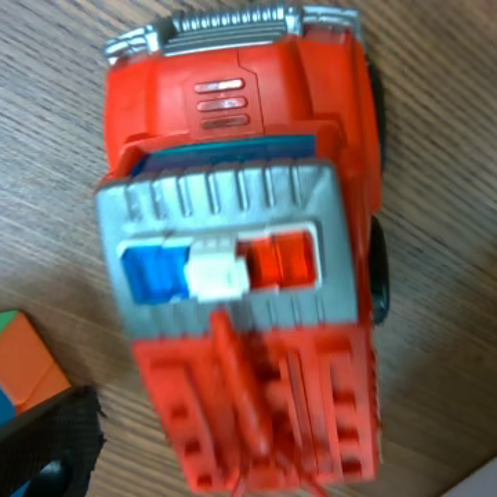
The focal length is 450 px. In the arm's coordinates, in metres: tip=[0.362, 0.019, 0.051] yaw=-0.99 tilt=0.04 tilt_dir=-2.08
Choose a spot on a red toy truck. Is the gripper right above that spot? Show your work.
Red toy truck: at (240, 187)
Where the gripper would land: (312, 408)
Error right in the image ≈ -0.012 m
Error up in the image ≈ 0.049 m
Image right, in the arm's axes = (cos(yaw), sin(yaw)) = (cos(-0.99), sin(-0.99)) = (0.549, -0.836)
Image up, in the arm's axes = (-sin(yaw), cos(yaw)) = (0.836, 0.549)
Move = error right · image right + error up · image up = -0.012 · (0.549, -0.836) + 0.049 · (0.836, 0.549) = (0.034, 0.037) m
Goal = tip + move = (0.362, 0.019) + (0.034, 0.037) = (0.396, 0.056) m
Length of the move = √(0.034² + 0.037²) = 0.050 m
Lined up (within 0.02 m)? 0.050 ≥ 0.02, so no
